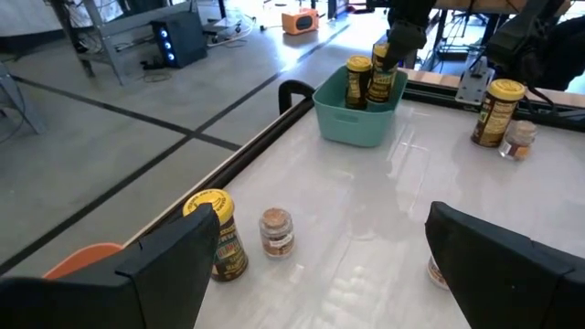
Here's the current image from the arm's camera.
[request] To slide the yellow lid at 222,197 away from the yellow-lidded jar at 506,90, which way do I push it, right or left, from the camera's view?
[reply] Left
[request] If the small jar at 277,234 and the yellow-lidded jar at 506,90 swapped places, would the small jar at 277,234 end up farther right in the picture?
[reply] Yes
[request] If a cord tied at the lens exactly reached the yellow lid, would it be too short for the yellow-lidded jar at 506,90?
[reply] Yes
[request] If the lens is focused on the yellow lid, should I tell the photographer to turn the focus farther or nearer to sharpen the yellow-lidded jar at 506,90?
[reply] Farther
